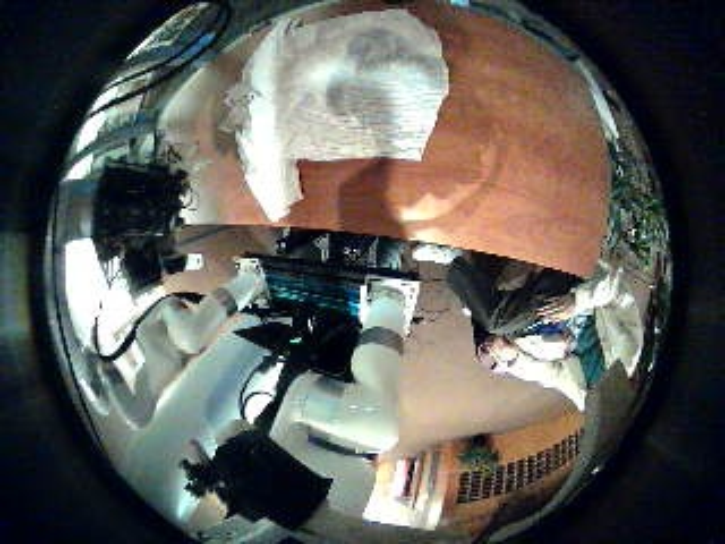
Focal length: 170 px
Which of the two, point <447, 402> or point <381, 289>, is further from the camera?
point <447, 402>
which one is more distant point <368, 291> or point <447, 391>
point <447, 391>
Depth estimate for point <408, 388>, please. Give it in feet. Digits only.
5.7
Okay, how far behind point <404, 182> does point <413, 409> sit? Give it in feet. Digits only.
5.6
